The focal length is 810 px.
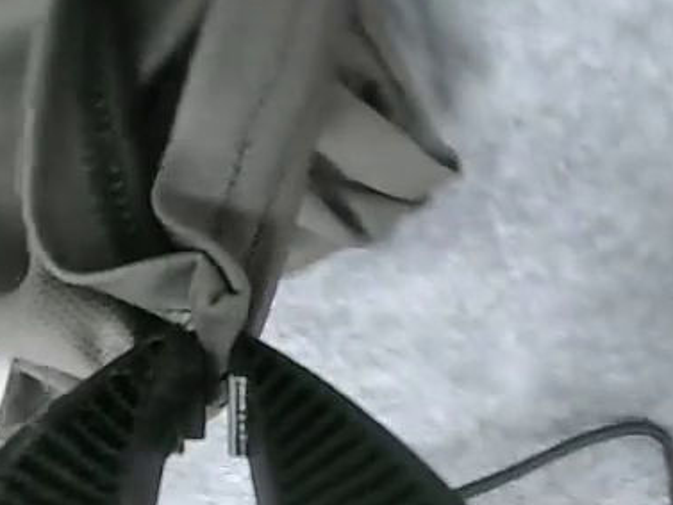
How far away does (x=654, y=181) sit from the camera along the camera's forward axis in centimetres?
19.3

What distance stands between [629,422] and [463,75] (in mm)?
118

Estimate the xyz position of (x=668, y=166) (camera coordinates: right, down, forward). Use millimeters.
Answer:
(75, -19, 191)

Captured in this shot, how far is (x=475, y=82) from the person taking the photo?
17.8 cm

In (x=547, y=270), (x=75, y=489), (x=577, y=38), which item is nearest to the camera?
(x=75, y=489)

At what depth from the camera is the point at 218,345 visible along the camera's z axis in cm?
12.9

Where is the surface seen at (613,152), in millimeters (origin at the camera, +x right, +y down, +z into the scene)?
(62, -23, 189)

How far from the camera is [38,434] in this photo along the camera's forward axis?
10.0 centimetres

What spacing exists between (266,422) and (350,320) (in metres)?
0.104

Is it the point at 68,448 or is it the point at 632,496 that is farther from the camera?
the point at 632,496

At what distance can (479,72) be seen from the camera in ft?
0.580

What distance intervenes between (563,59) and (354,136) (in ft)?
0.152

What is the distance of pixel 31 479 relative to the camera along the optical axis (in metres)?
0.093

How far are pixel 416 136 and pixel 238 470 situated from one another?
0.120m

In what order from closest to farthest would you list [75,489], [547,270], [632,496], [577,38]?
[75,489] → [577,38] → [547,270] → [632,496]

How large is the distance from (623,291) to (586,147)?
0.044 metres

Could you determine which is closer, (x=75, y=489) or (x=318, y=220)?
(x=75, y=489)

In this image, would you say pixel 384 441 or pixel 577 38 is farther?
pixel 577 38

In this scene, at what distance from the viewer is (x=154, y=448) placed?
109 millimetres

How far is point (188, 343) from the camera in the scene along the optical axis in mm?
128

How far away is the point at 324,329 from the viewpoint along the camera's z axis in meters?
0.216

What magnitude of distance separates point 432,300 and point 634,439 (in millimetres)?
78

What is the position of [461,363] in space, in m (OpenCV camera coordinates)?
(0.034, 0.030, 0.223)
